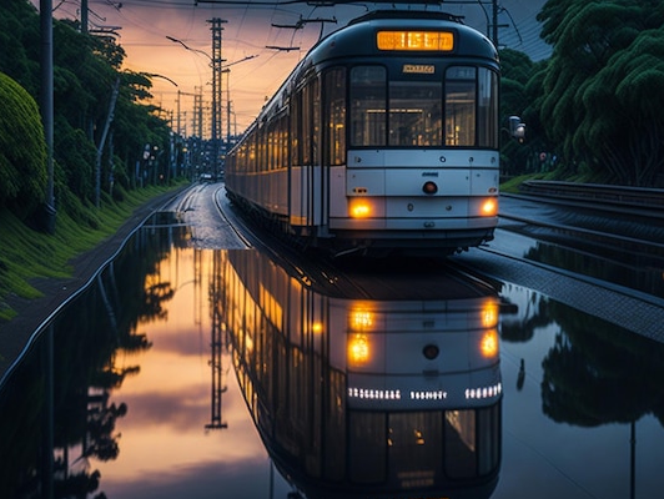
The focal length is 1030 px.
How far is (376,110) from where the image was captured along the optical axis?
1723cm

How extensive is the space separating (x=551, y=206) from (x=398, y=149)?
28758 mm

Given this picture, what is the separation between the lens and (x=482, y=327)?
11954 mm

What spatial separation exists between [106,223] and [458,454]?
30404 mm

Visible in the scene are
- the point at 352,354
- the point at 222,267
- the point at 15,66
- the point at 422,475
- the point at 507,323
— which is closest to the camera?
the point at 422,475

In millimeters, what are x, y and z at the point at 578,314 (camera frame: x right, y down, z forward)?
(3188, 847, 13351)

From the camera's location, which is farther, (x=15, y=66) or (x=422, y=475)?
(x=15, y=66)

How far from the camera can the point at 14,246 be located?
1907 centimetres

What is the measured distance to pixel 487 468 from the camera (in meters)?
6.19

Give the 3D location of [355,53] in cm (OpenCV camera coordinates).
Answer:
(39, -328, 1716)

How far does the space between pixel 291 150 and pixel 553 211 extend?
2188 centimetres

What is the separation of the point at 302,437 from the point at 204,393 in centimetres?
174

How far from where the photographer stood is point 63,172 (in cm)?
2934

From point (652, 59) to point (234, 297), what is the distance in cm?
3215

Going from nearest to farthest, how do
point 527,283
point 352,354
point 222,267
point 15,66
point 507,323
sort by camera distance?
point 352,354 < point 507,323 < point 527,283 < point 222,267 < point 15,66

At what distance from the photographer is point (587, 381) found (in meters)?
8.95

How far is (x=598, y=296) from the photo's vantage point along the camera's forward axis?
15260mm

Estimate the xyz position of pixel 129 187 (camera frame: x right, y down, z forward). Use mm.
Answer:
(-13014, -3964, 66031)

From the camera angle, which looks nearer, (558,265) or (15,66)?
(558,265)

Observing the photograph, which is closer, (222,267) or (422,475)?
(422,475)

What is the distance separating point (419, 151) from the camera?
678 inches

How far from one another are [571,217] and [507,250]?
13.4m

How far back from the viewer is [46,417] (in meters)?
7.60
